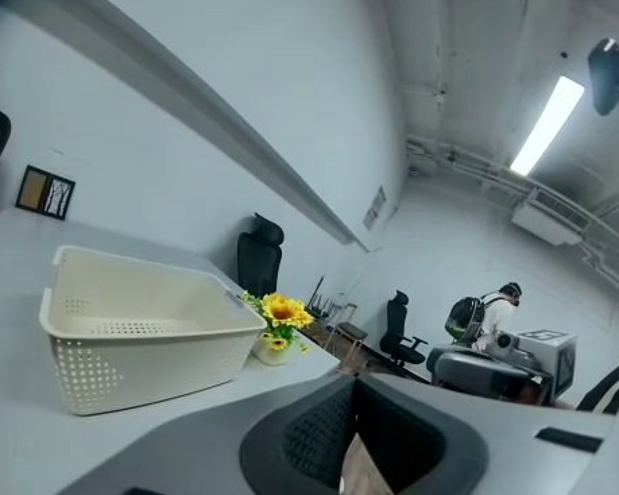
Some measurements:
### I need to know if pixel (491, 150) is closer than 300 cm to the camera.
yes

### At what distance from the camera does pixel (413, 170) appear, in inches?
112.1 in

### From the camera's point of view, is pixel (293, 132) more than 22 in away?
yes

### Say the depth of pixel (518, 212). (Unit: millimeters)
1766 mm

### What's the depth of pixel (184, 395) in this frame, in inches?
10.4 in

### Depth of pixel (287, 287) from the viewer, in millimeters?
1966 mm

